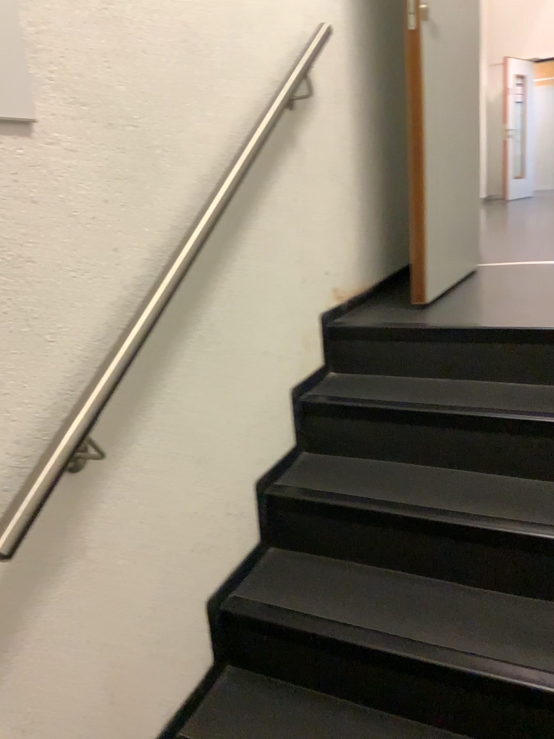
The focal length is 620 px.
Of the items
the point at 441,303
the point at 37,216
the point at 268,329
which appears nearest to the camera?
the point at 37,216

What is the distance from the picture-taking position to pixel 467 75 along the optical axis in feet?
7.79

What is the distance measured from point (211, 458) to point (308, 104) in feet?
3.63

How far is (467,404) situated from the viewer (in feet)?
5.62

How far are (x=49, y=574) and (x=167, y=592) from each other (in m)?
0.39

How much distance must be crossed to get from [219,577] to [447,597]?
0.54 m

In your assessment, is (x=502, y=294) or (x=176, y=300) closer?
(x=176, y=300)

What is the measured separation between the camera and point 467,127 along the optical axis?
2.37m

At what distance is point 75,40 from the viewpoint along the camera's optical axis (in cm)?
98

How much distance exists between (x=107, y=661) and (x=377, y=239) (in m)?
1.71

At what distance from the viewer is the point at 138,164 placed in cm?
116

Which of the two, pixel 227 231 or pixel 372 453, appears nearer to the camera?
pixel 227 231

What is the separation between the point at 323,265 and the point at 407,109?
22.9 inches

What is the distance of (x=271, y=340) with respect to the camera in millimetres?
1728

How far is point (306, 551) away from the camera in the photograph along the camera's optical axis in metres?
1.64

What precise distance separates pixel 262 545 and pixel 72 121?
115cm

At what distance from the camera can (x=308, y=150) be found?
1881 mm

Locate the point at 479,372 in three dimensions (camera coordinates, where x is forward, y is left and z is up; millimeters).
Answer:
(1872, -617, -33)

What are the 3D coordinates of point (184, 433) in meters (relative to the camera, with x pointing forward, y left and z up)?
(1.33, 0.20, -0.15)

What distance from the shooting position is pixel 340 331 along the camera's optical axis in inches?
78.7

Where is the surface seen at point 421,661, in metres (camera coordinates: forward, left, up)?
(1.27, -0.30, -0.62)

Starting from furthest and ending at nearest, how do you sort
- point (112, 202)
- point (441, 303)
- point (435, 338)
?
point (441, 303)
point (435, 338)
point (112, 202)

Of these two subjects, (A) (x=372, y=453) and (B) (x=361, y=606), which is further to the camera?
(A) (x=372, y=453)
